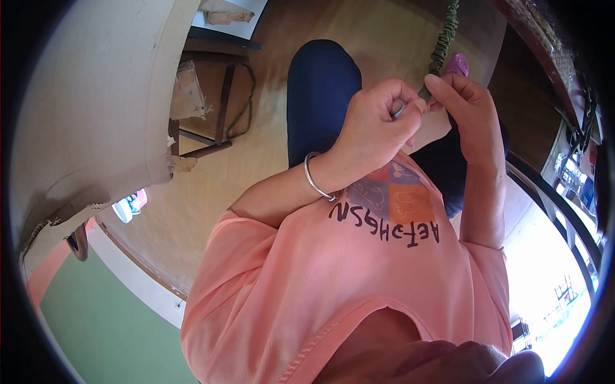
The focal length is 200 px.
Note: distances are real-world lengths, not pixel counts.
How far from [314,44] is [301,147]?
7.91 inches

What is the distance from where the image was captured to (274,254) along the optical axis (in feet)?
0.593

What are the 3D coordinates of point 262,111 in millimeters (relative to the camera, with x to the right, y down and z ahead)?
(-200, -329, 760)

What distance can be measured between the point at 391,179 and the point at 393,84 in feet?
0.494

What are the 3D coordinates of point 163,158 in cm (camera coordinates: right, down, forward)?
(-29.1, -6.3, 30.5)

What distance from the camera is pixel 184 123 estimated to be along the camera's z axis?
813 millimetres

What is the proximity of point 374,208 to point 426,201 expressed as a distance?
0.260 feet

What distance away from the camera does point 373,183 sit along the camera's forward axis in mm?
258

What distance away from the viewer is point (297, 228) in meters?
0.200

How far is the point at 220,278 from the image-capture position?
0.523ft

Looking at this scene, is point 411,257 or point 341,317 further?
point 411,257

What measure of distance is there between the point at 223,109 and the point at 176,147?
0.847 ft

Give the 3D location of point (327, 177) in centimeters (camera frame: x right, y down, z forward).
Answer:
(1.7, -1.3, 19.6)

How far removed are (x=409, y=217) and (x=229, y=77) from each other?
28.74 inches

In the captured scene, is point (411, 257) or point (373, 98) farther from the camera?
point (411, 257)

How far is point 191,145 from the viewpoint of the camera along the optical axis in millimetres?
883

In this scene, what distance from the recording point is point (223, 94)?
0.641 metres

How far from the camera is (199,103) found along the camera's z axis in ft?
1.107

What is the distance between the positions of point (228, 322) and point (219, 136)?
0.768m

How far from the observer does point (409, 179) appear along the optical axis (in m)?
0.260
